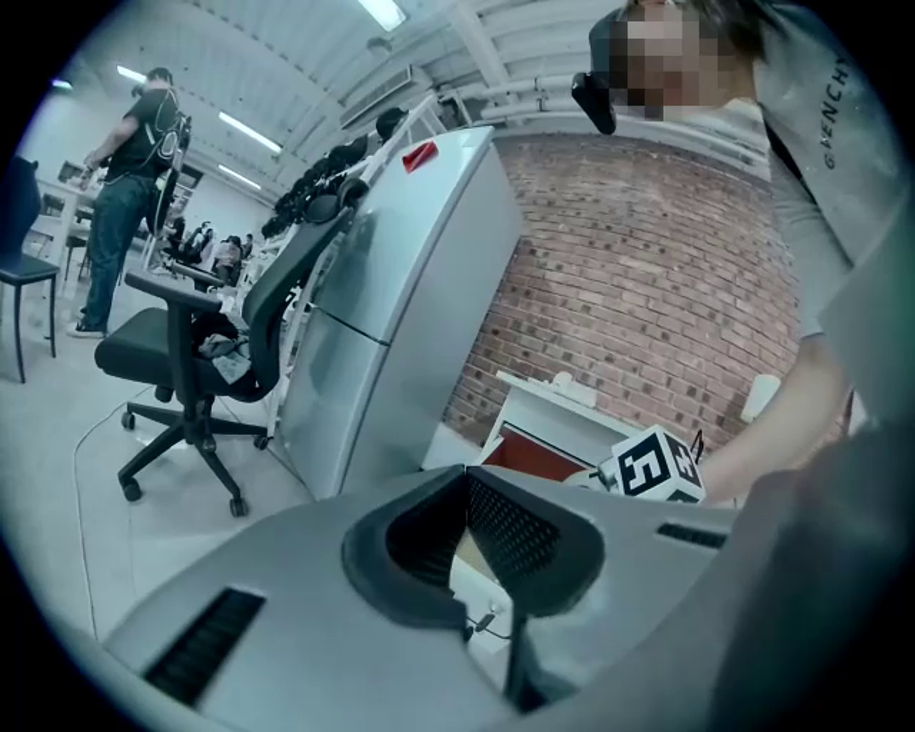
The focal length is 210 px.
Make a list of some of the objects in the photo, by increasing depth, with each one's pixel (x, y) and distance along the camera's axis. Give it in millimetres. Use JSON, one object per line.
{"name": "white table", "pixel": [586, 435], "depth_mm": 342}
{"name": "white refrigerator", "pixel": [401, 309], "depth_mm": 582}

